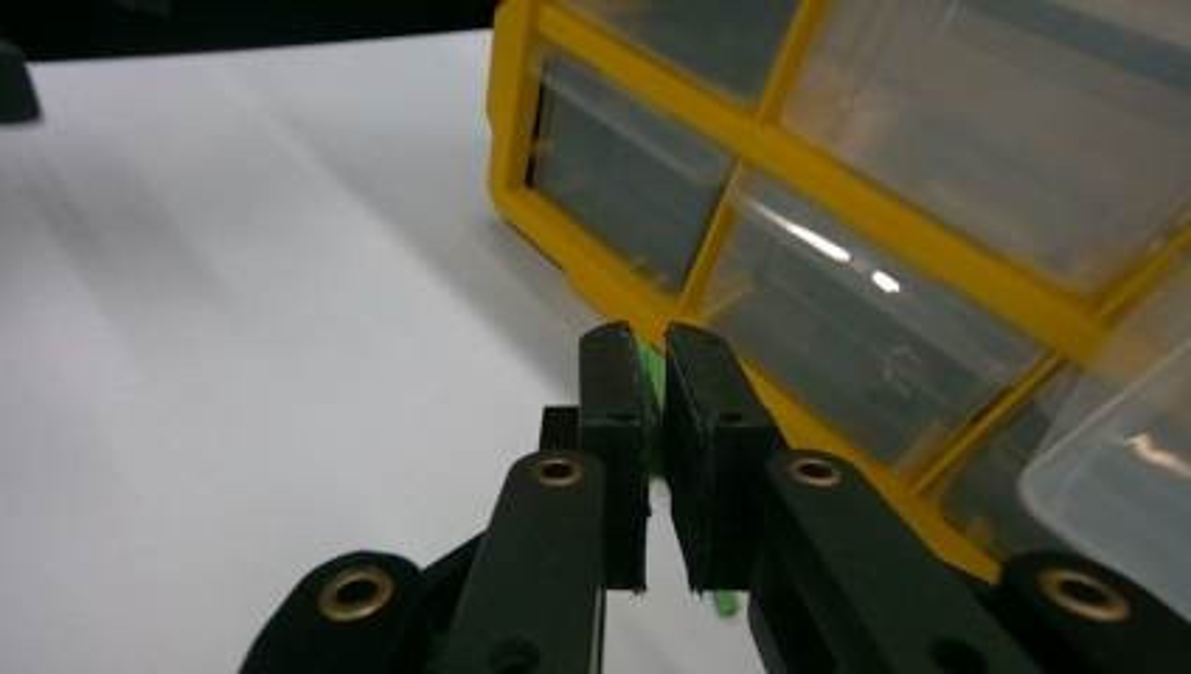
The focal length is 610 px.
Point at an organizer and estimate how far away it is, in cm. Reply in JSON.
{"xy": [869, 183], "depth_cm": 20.2}
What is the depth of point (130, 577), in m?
0.18
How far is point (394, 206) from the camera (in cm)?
34.1
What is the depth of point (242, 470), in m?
0.21
